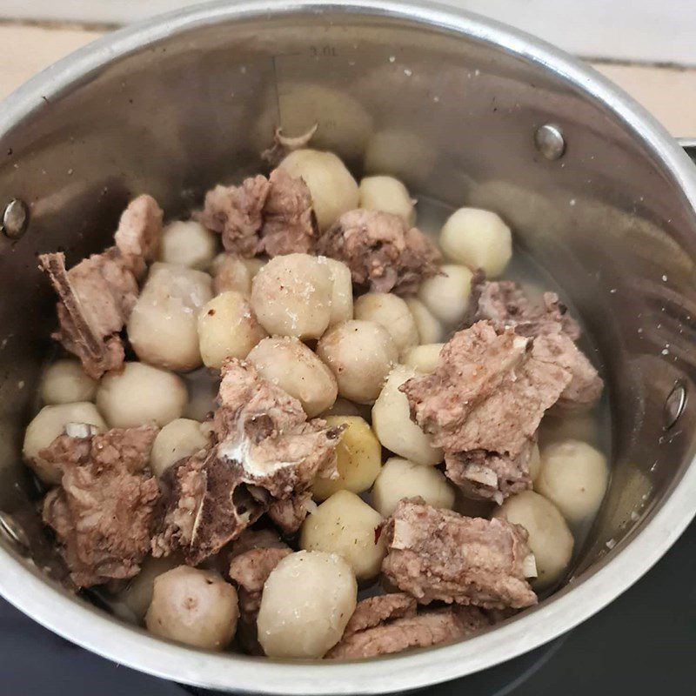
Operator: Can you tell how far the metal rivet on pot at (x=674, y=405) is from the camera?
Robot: approximately 33.4 centimeters
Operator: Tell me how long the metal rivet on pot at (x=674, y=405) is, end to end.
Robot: approximately 1.4 centimeters
